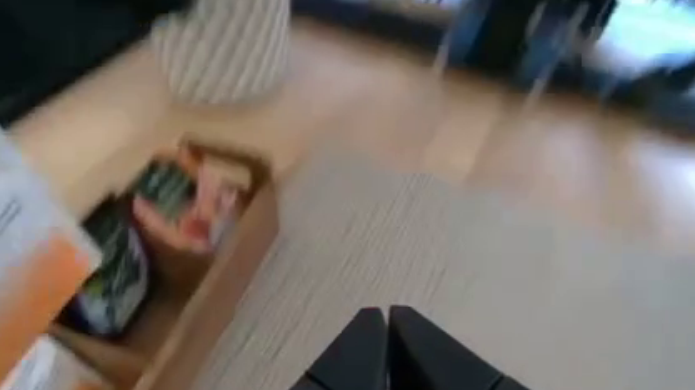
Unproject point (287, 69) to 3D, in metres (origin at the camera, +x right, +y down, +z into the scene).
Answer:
(-0.064, -0.131, 0.577)

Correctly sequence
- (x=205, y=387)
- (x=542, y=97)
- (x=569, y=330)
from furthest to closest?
(x=542, y=97) > (x=569, y=330) > (x=205, y=387)

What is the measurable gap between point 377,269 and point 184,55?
26.8 cm

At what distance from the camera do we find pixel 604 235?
0.434 meters

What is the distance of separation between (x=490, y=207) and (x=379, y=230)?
0.099 m

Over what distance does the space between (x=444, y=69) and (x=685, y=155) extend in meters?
0.250

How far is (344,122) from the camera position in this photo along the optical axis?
0.514 m

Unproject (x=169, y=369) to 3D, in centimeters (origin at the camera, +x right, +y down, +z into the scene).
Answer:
(-9.1, 8.9, 26.4)

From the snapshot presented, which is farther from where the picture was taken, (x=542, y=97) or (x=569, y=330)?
(x=542, y=97)

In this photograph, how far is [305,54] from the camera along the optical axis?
1.977 ft

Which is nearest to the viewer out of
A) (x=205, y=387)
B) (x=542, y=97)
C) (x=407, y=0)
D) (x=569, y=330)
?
(x=205, y=387)

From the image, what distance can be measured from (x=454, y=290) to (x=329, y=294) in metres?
0.088

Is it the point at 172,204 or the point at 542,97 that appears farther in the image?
the point at 542,97

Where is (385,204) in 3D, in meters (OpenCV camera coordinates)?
(0.030, 0.008, 0.436)

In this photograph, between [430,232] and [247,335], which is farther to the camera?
[430,232]

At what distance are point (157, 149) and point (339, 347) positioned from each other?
1.353ft

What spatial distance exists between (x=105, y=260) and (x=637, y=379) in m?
0.328

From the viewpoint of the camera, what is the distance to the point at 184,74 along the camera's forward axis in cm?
50.2

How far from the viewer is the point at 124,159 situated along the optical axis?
0.443 m

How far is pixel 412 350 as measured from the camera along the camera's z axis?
8.4 centimetres

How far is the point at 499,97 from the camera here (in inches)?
22.60

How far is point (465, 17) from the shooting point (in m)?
0.622

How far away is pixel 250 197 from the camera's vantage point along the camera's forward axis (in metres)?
0.375
